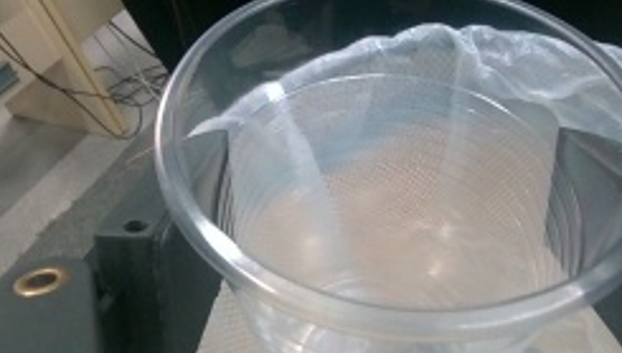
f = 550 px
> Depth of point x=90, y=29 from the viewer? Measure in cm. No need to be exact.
It's about 162 cm away.
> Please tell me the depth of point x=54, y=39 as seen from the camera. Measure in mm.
Looks like 1531 mm.
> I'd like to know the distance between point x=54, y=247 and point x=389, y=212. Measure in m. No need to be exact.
approx 1.54 m
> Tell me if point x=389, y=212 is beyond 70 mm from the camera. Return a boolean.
True
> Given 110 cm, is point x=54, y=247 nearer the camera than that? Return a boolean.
False
